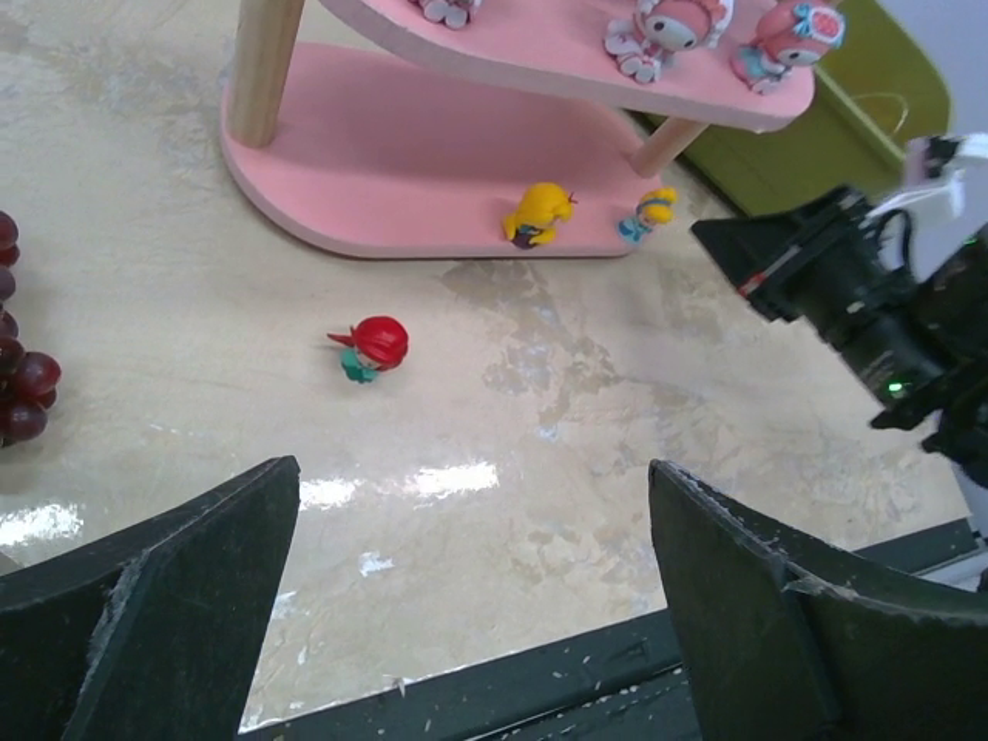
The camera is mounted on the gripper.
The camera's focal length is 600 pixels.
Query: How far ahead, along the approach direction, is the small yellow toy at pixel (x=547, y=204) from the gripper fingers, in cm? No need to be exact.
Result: 29 cm
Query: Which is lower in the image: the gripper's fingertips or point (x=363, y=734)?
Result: point (x=363, y=734)
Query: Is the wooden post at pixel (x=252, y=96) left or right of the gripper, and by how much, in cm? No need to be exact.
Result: left by 14 cm
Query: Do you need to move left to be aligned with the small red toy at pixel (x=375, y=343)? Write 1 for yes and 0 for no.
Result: 1
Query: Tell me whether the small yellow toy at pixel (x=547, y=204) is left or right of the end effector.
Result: right
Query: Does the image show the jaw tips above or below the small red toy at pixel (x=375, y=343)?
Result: below
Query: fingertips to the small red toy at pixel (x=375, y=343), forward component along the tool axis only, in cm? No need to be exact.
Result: 17 cm
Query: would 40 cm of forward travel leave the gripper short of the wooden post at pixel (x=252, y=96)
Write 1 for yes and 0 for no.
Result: 0
